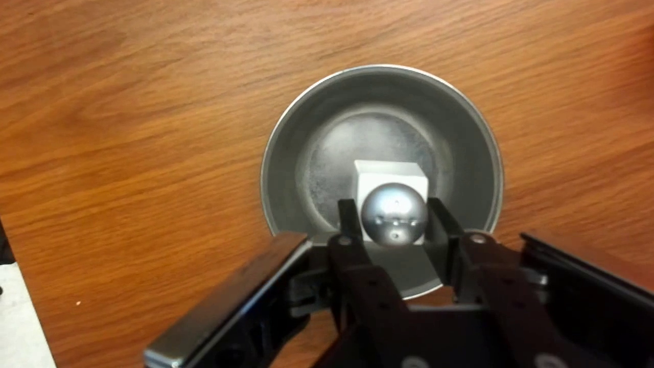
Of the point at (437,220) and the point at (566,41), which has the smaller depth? point at (437,220)
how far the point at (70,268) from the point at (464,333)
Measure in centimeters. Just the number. 27.0
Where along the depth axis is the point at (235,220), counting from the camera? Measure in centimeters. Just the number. 24.7
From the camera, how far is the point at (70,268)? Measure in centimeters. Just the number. 25.8
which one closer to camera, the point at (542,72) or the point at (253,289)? point at (253,289)
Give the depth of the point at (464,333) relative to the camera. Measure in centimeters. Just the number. 9.0
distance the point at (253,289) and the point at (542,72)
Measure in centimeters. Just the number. 21.5
